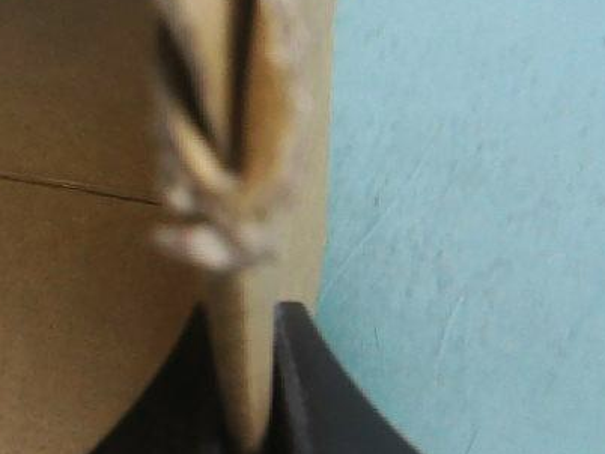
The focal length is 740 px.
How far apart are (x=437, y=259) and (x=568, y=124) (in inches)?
3.06

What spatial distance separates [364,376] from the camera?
0.288m

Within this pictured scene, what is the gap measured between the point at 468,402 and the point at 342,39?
150mm

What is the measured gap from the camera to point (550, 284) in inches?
11.69

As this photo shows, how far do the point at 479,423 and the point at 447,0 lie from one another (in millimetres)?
169

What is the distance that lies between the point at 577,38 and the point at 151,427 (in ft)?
0.929

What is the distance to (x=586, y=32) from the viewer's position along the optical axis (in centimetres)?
31.5

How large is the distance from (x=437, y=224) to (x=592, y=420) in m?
0.088

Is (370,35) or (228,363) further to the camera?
(370,35)

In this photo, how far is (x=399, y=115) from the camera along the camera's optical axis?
0.996ft

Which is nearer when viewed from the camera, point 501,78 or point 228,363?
point 228,363

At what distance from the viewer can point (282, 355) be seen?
10.1 cm

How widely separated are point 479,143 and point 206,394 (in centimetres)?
23.5

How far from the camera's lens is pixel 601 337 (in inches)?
11.63

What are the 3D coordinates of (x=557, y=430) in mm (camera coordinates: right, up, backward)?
(92, -73, -290)

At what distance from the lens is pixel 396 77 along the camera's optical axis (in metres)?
0.306

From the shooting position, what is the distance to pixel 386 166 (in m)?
0.300

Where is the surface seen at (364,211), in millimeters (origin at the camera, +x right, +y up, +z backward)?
(24, 6, -297)

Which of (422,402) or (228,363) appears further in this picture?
(422,402)

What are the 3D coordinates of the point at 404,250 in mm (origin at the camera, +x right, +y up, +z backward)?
(39, -9, -295)

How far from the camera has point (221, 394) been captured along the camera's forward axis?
0.091 meters
